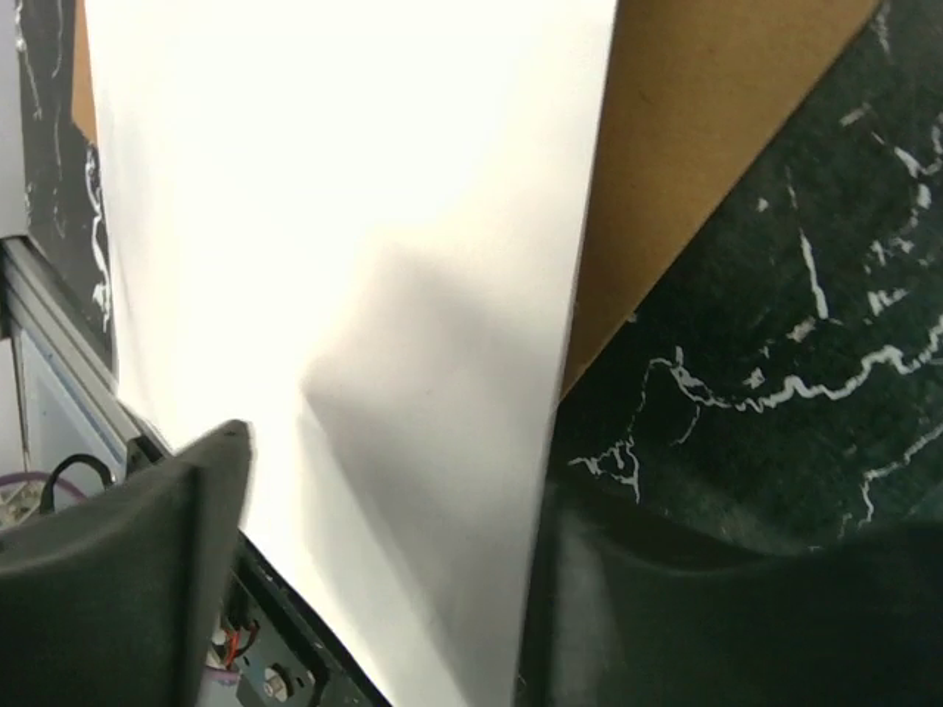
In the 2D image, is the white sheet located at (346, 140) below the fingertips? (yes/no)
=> no
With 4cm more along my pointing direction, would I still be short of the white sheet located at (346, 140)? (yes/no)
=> yes
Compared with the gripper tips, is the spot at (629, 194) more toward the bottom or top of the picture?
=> top
